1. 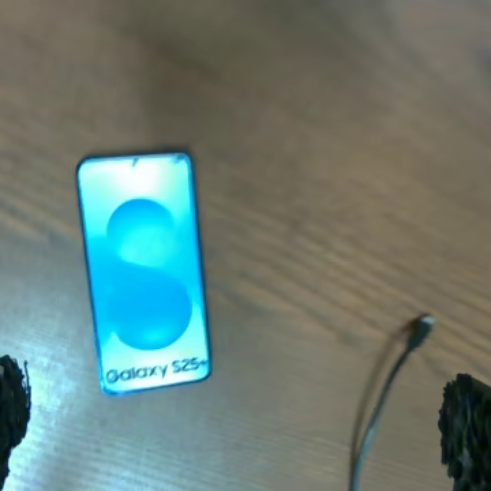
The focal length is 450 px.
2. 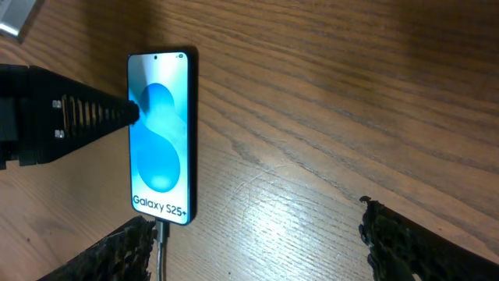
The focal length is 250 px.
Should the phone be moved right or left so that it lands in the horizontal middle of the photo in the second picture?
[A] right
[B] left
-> A
